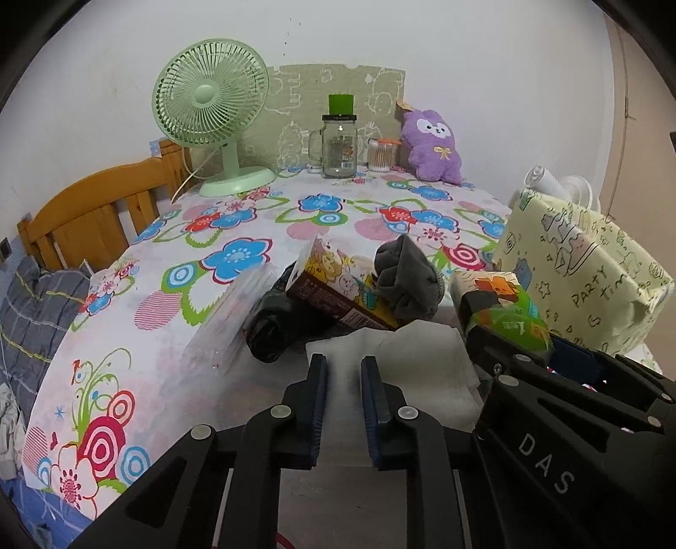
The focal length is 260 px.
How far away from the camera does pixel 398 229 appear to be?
328 millimetres

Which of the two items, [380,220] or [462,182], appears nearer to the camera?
[380,220]

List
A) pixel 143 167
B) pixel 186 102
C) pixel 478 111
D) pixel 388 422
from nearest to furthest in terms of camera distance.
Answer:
pixel 388 422 → pixel 186 102 → pixel 143 167 → pixel 478 111

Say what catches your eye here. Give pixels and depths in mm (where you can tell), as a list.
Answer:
- cotton-swab cup (380, 156): 551 mm
- purple plush (435, 148): 501 mm
- flowered tablecloth (237, 253): 281 mm
- wooden headboard (85, 215)
- clear plastic pack (223, 320)
- green fan (211, 110): 315 mm

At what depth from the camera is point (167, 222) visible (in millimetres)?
372

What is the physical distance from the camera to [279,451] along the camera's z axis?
63mm

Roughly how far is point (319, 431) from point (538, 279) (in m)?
0.212

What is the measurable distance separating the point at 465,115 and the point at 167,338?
0.835 metres

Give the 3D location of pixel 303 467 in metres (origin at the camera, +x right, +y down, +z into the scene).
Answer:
(-0.011, 0.051, 0.064)

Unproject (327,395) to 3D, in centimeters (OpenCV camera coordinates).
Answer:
(-0.6, 4.6, 11.4)

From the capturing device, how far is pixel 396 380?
120mm

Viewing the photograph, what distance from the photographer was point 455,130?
1.915 feet

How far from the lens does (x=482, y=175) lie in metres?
0.680

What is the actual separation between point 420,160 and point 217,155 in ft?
1.659

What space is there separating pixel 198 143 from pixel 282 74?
29.7cm

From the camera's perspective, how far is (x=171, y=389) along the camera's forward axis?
0.481 feet

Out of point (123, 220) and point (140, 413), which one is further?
point (123, 220)

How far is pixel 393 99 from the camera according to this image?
525 mm
